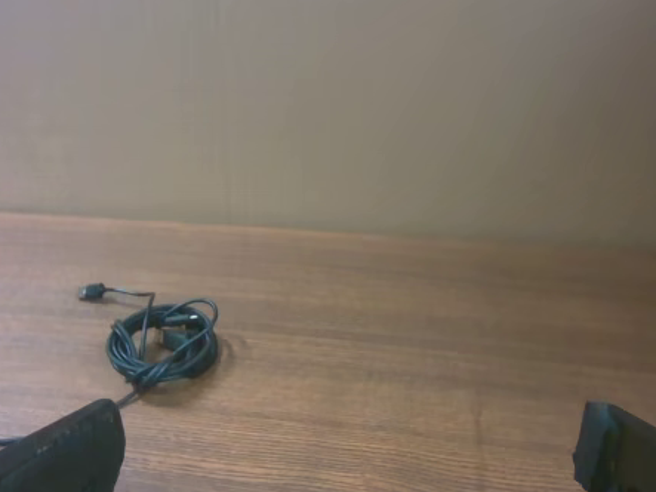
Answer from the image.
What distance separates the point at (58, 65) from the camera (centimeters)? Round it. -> Approx. 61 cm.
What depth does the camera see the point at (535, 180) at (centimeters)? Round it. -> Approx. 58 cm.
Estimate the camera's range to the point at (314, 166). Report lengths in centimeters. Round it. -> Approx. 62 cm.
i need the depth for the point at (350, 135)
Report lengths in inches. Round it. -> Approx. 23 in.
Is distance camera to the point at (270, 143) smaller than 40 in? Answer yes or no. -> Yes.
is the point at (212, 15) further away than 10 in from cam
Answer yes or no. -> Yes.
